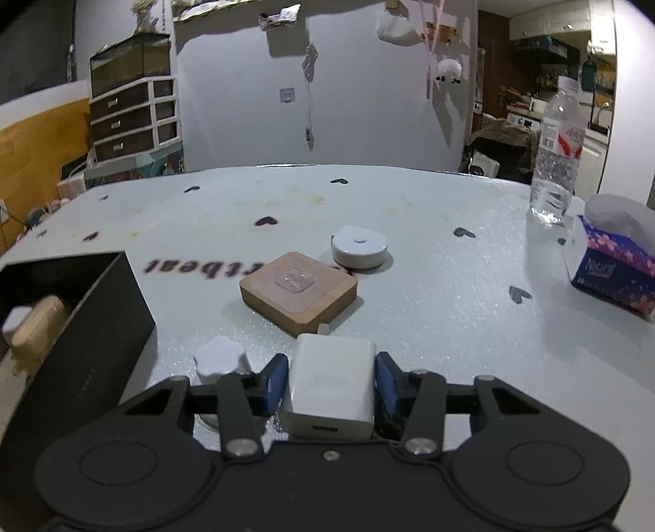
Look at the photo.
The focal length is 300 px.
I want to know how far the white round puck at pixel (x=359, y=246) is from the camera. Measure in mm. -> 265 mm
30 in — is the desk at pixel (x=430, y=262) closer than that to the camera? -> yes
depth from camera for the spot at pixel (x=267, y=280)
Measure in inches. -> 9.0 in
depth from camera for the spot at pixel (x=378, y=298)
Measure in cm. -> 23.3 cm
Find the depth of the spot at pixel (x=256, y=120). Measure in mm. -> 990 mm
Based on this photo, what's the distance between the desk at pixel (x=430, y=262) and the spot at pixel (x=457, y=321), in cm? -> 7.8 cm
